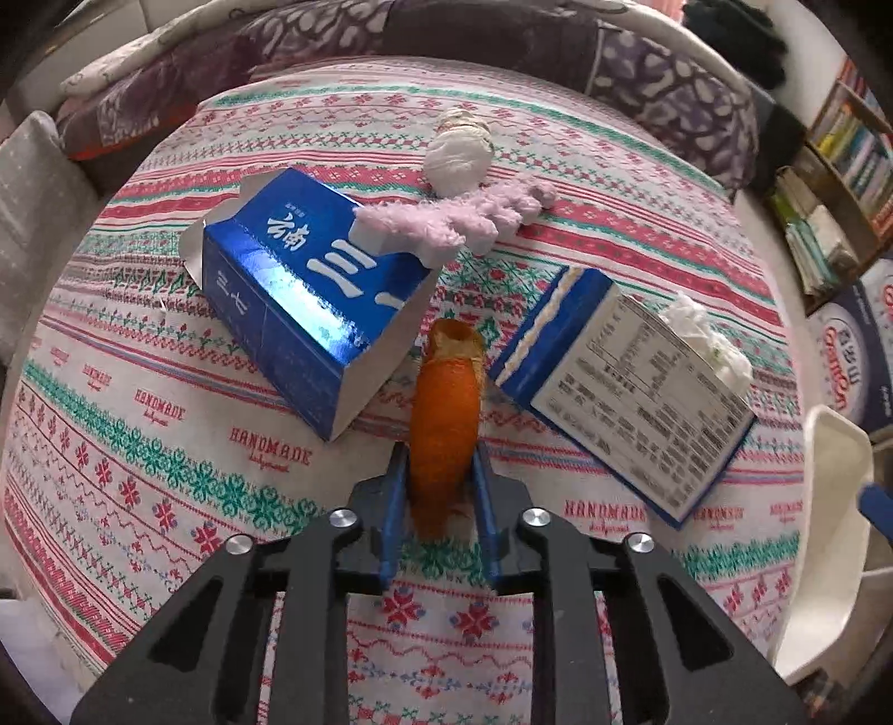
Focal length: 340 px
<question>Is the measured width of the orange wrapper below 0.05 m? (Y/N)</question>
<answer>Y</answer>
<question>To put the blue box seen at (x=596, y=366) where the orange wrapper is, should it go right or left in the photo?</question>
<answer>left</answer>
